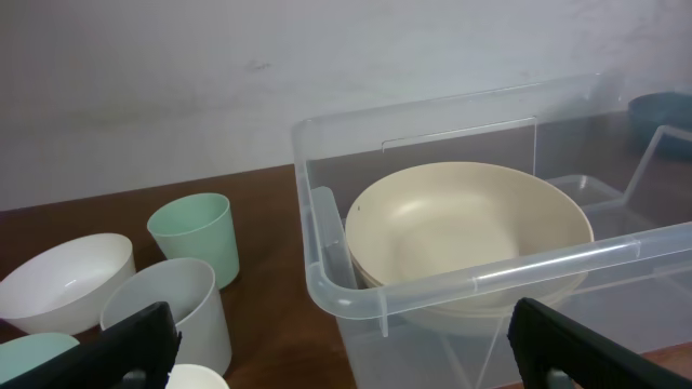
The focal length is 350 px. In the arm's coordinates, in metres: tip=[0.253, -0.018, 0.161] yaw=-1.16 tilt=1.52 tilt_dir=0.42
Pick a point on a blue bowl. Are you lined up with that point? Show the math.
Blue bowl: at (656, 109)
Where the gripper would land if lowered vertically: below the picture
Error right in the picture: about 0.317 m
Error up in the picture: about 0.294 m
Picture right, in the arm's axes = (cos(yaw), sin(yaw)) = (cos(-1.16), sin(-1.16)) = (0.399, -0.917)
Picture up, in the arm's axes = (-sin(yaw), cos(yaw)) = (0.917, 0.399)
Move = error right * picture right + error up * picture up = 0.317 * (0.399, -0.917) + 0.294 * (0.917, 0.399) = (0.396, -0.173) m
Target = tip + move = (0.253, -0.018) + (0.396, -0.173) = (0.649, -0.191) m
Length of the move = sqrt(0.396^2 + (-0.173)^2) = 0.432 m
Lined up (within 0.02 m)? 0.432 >= 0.02, so no
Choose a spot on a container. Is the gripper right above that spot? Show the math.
Container: at (546, 129)
Where the gripper would land if lowered vertically: below the picture
Error right in the picture: about 0.235 m
Error up in the picture: about 0.347 m
Picture right, in the arm's axes = (cos(yaw), sin(yaw)) = (cos(-1.16), sin(-1.16)) = (0.399, -0.917)
Picture up, in the arm's axes = (-sin(yaw), cos(yaw)) = (0.917, 0.399)
Move = error right * picture right + error up * picture up = 0.235 * (0.399, -0.917) + 0.347 * (0.917, 0.399) = (0.412, -0.077) m
Target = tip + move = (0.253, -0.018) + (0.412, -0.077) = (0.665, -0.095) m
Length of the move = sqrt(0.412^2 + (-0.077)^2) = 0.419 m
Lined up (within 0.02 m)? 0.419 >= 0.02, so no
